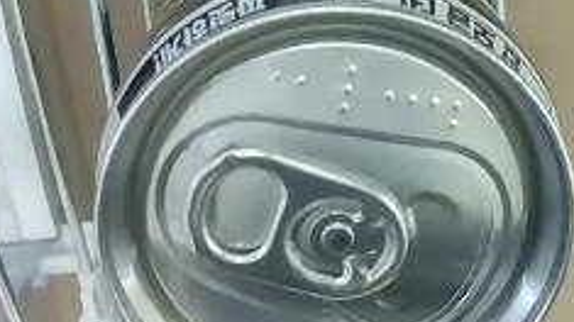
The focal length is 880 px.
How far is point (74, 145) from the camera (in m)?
0.25
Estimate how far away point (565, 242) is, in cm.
9.7
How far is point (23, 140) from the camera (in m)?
0.24
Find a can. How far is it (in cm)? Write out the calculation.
Position in the image: (335, 191)
Opposite edges: (123, 314), (504, 29)
Size in the image = √((504 − 123)² + (314 − 29)²) = 476 px
Actual size ≈ 5.4 cm
Distance = focal length × actual size ÷ size in the image = 880 × 5.4 ÷ 476 = 10.0 cm
